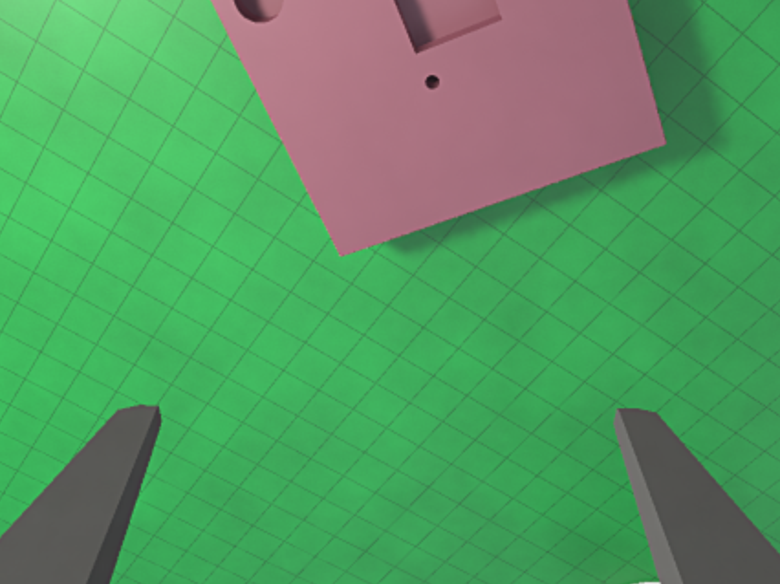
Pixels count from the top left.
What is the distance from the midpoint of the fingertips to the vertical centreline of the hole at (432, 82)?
0.4 in
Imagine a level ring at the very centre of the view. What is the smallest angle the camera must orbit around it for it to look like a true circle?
32 degrees
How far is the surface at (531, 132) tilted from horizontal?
0 degrees
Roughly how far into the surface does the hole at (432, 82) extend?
0.4 in
